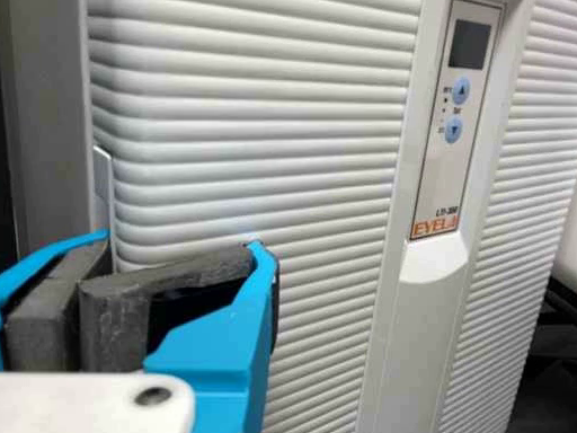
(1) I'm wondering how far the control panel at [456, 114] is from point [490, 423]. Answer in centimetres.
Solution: I'd say 29.5 cm.
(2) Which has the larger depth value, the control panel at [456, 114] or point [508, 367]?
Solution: Point [508, 367], it's more distant.
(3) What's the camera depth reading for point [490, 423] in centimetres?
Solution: I'd say 42.9 cm.
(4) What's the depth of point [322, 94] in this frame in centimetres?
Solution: About 20.5 cm.
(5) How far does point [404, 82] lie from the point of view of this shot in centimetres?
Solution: It's roughly 23.0 cm from the lens.
